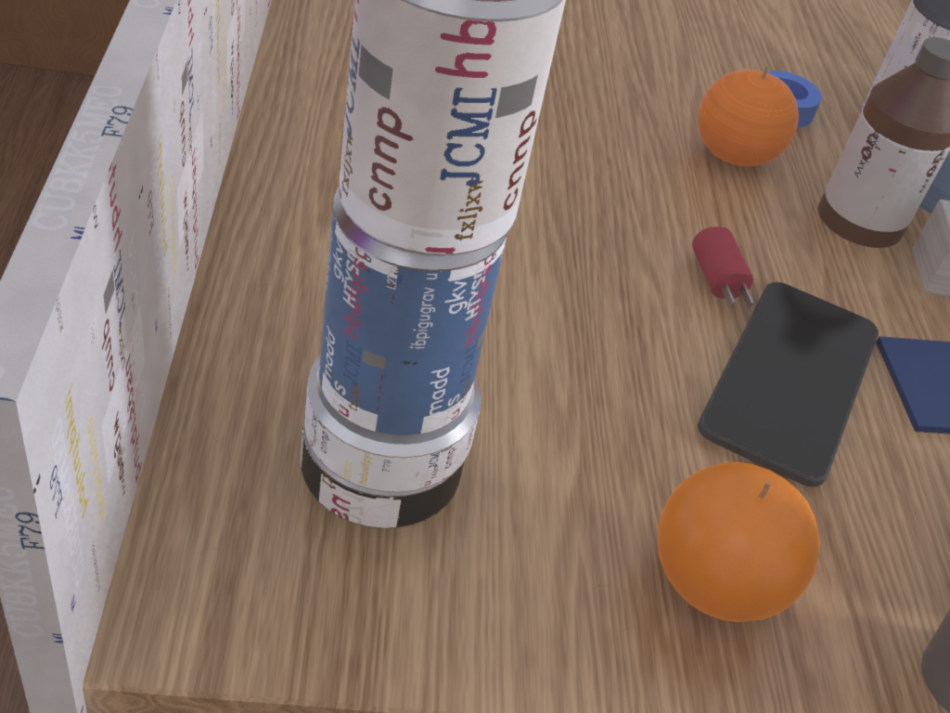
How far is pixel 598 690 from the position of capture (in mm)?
523

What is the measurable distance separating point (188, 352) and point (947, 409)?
0.457m

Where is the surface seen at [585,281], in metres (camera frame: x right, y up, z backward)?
(0.072, 0.049, -0.730)

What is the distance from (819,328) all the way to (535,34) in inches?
15.92

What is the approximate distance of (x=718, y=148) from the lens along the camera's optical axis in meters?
0.830

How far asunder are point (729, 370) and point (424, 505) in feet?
0.740

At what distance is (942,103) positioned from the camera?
73.6 centimetres

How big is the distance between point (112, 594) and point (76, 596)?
0.065m

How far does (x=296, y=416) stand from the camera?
0.612 metres

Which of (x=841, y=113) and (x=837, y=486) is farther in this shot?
(x=841, y=113)

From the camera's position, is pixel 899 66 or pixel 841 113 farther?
pixel 841 113

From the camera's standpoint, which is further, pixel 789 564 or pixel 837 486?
pixel 837 486

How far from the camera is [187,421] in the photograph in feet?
1.959

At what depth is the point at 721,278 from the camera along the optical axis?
724 mm

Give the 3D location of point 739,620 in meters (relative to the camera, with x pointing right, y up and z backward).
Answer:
(0.127, -0.126, -0.536)

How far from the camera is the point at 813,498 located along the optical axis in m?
0.628

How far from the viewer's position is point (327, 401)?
1.718 feet

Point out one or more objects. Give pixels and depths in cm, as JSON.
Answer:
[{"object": "charger", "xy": [723, 265], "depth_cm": 72.7}, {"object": "phone", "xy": [790, 383], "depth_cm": 68.0}]
